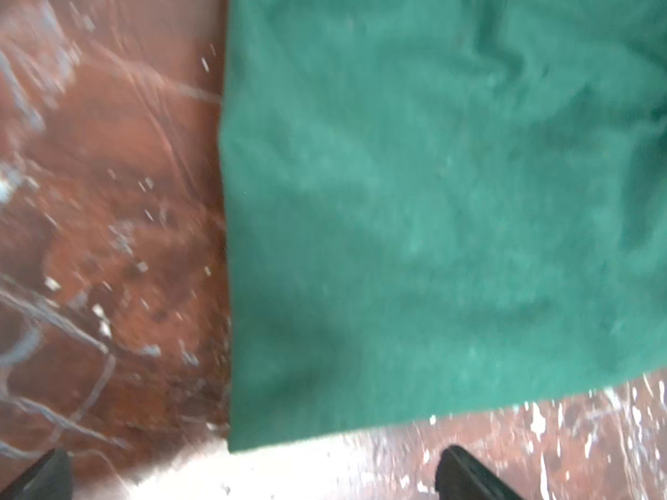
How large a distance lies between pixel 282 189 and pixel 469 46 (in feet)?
0.330

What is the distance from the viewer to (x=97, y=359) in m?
0.105

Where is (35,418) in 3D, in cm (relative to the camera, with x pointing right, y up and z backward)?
(-8.9, -4.8, -9.5)

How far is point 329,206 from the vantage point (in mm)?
140

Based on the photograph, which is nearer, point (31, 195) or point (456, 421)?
point (31, 195)

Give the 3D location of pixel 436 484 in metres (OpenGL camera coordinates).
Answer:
(0.026, -0.057, -0.104)

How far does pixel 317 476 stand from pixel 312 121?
0.412 feet

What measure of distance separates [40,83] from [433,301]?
0.157 metres

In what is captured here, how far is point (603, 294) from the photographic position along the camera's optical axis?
0.214 meters

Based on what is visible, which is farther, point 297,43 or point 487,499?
point 297,43

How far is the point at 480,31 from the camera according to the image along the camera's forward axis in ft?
0.569

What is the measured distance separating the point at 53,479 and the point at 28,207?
0.072m

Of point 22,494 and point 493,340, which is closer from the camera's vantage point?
point 22,494

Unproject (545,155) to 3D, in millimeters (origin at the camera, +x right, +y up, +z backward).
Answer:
(91, 39, -191)

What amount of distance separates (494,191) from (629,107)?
0.100m

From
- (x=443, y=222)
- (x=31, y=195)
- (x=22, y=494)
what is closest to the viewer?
(x=22, y=494)

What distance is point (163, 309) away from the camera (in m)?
0.116

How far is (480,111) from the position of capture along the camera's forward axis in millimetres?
174

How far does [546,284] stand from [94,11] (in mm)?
211

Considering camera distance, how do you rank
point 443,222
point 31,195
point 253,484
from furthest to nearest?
point 443,222, point 253,484, point 31,195

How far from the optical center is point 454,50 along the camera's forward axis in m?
0.167

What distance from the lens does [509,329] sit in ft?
0.588

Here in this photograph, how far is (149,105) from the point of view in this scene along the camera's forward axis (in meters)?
0.118
